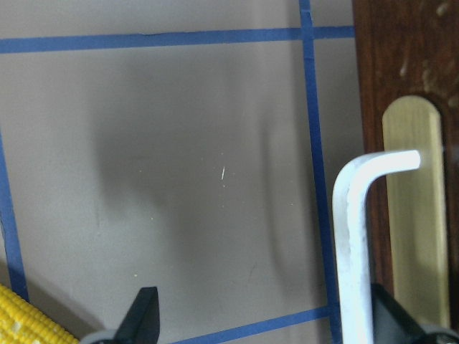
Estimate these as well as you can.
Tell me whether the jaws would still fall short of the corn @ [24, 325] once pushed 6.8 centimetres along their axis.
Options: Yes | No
No
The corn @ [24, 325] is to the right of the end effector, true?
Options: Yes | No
No
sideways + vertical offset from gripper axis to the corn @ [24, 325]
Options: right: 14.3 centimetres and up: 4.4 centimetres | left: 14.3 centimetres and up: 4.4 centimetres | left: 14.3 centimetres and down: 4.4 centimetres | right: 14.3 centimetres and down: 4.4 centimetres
left: 14.3 centimetres and down: 4.4 centimetres
